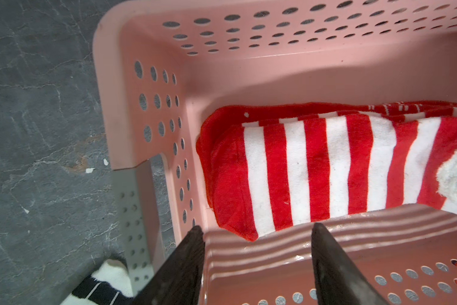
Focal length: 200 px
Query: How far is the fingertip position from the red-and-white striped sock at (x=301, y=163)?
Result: around 2.4 inches
